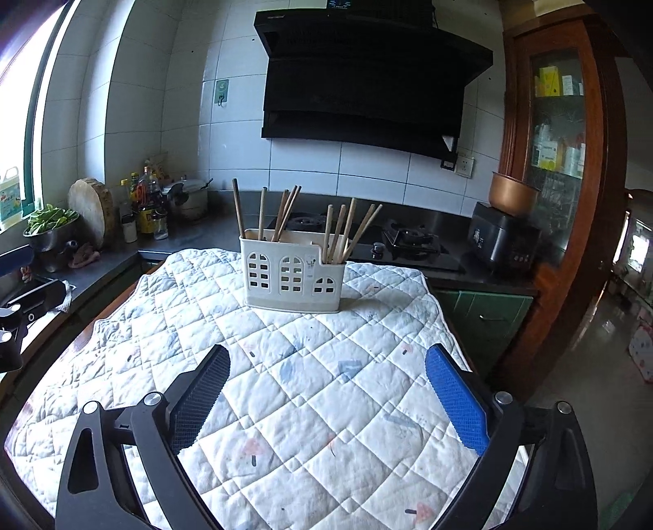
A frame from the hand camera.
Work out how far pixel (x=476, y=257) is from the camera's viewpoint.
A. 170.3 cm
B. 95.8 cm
B
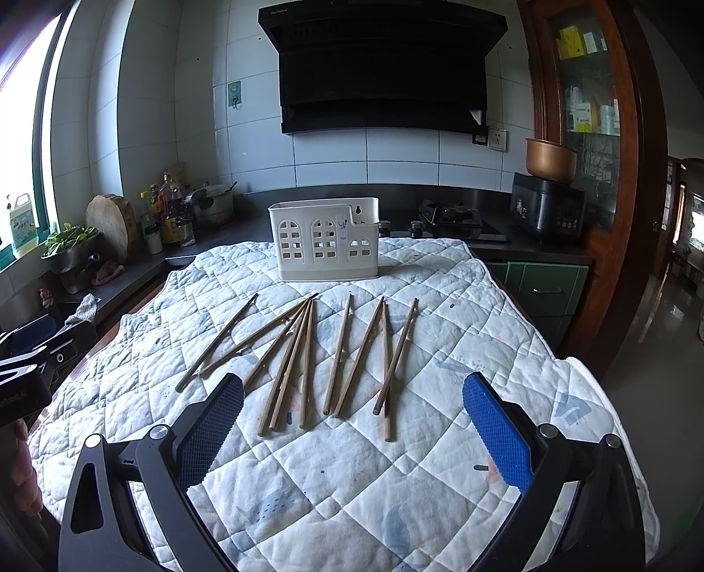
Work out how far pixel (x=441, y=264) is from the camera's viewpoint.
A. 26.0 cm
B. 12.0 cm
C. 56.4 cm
C
